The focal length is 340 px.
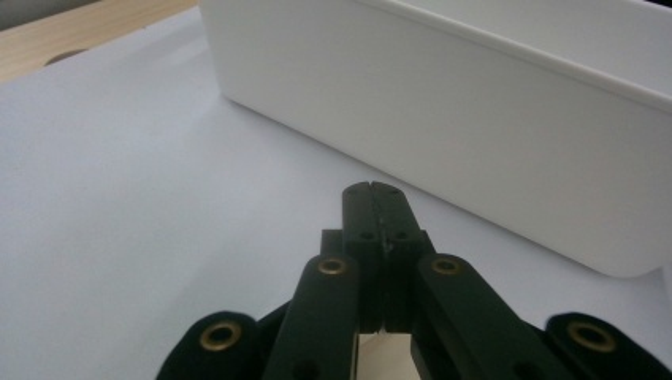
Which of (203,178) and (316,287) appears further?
(203,178)

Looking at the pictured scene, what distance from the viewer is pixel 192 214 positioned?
167mm

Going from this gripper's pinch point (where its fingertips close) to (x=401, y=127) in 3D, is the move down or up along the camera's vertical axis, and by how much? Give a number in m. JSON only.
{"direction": "up", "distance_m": 0.037}

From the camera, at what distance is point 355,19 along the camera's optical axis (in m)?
0.14

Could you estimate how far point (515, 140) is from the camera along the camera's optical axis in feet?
0.46

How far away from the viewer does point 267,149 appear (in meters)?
0.20

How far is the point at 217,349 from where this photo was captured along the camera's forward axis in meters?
0.05

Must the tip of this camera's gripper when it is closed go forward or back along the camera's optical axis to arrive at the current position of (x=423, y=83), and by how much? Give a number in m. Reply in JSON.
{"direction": "forward", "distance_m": 0.031}

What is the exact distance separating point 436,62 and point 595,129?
6.2cm

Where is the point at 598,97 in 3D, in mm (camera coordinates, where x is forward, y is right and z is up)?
(116, 90, 31)

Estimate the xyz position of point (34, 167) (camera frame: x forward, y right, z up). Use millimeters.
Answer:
(172, -152, 11)

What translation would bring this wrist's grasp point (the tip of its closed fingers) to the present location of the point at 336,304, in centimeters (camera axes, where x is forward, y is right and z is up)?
(-6.2, -1.0, -1.0)

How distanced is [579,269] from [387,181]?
0.356 ft

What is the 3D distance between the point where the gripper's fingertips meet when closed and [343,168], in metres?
0.09

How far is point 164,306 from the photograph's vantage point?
138mm

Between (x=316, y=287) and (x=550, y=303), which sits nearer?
(x=316, y=287)

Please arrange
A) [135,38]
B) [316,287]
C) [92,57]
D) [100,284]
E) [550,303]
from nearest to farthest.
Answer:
[316,287]
[100,284]
[550,303]
[92,57]
[135,38]

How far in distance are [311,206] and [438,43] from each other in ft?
0.32

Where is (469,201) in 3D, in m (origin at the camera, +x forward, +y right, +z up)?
(0.178, 0.070, -0.006)

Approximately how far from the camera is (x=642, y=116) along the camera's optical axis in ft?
0.37

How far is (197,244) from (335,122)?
0.303 ft

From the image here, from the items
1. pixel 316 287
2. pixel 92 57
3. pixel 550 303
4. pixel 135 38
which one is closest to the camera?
pixel 316 287

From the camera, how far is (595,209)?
146 mm

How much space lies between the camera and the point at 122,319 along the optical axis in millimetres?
133

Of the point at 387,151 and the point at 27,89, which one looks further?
the point at 27,89

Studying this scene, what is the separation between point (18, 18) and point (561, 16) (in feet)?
1.58

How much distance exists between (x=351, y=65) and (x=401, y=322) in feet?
0.40
